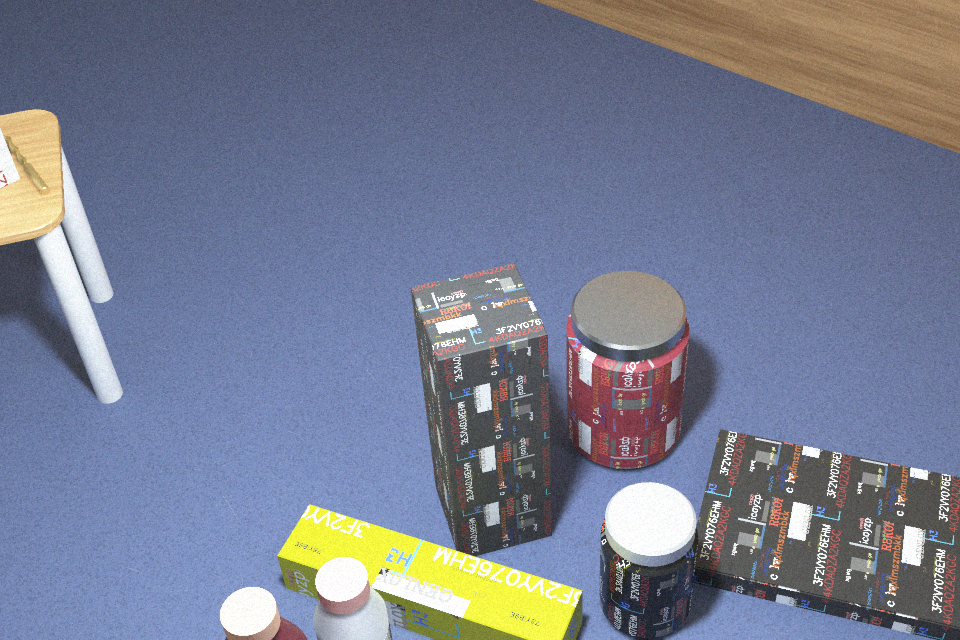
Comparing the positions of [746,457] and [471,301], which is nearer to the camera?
[471,301]

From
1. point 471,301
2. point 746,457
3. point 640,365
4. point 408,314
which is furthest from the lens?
point 408,314

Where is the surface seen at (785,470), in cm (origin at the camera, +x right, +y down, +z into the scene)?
(21.7, 10.7, 87.9)

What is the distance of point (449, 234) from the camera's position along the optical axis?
3.652 feet

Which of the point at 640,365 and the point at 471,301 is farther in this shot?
the point at 640,365

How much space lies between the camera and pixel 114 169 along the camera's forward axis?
1.211 metres

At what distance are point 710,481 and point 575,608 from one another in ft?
0.504

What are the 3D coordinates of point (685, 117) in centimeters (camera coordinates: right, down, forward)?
(20.3, -20.0, 122.2)

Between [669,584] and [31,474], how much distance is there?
0.491 m

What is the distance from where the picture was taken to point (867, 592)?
805mm

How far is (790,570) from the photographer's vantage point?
2.689ft

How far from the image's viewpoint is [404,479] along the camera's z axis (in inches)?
36.02

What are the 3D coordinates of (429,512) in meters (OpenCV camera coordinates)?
(-0.036, 0.139, 0.892)

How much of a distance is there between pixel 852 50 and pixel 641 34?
243 mm

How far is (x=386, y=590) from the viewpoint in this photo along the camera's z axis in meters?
0.799

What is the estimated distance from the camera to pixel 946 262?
105.2 centimetres

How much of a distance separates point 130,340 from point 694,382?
46.7 centimetres

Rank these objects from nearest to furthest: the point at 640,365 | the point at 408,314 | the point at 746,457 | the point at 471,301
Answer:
the point at 471,301 < the point at 640,365 < the point at 746,457 < the point at 408,314

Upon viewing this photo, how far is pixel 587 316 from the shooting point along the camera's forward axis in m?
0.844

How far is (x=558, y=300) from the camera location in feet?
3.424

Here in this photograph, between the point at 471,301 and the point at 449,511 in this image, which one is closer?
the point at 471,301

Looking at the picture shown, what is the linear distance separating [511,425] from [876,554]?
265mm

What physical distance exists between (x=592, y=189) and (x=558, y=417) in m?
0.282
